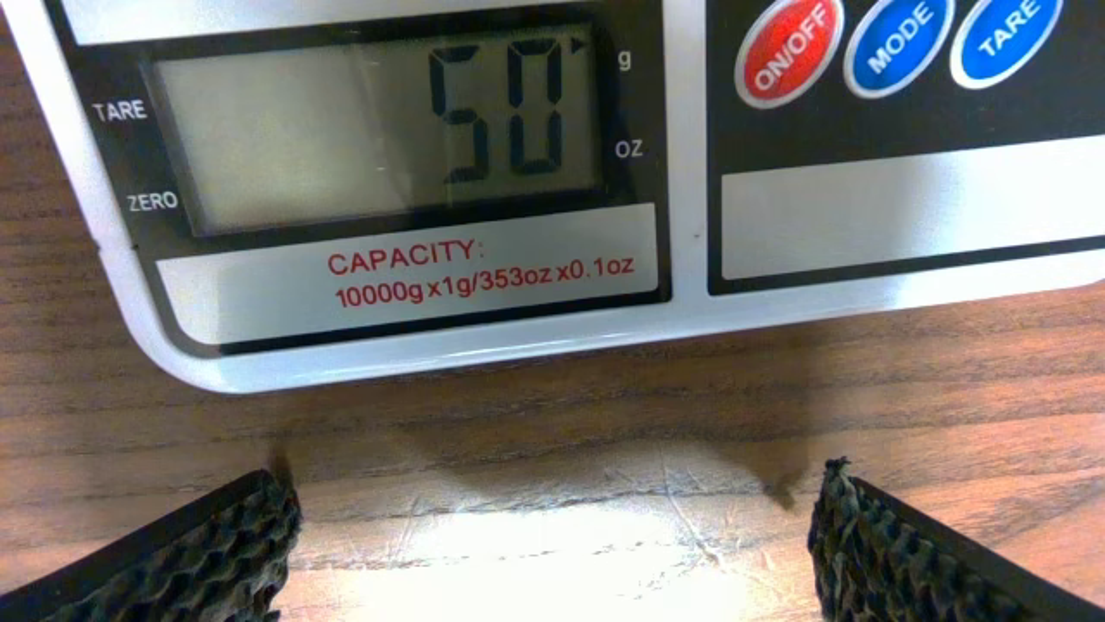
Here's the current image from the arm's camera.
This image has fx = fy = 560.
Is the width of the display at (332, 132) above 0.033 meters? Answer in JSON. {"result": false}
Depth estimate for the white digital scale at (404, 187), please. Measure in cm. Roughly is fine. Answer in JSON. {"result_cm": 7}
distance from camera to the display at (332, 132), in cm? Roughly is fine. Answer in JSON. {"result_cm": 7}
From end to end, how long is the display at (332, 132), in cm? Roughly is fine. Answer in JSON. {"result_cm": 5}
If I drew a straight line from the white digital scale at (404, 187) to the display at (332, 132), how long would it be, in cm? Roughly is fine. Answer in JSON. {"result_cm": 1}
